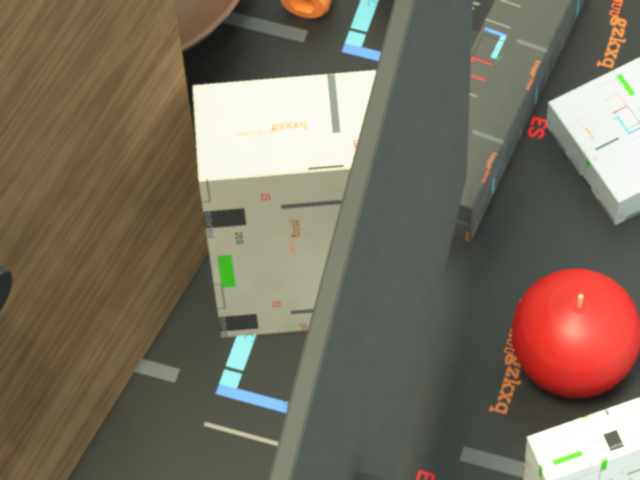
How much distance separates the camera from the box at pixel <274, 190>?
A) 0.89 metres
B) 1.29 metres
B
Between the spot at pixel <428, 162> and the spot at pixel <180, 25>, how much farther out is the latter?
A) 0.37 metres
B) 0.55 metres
A
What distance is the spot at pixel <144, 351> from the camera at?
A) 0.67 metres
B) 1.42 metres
B
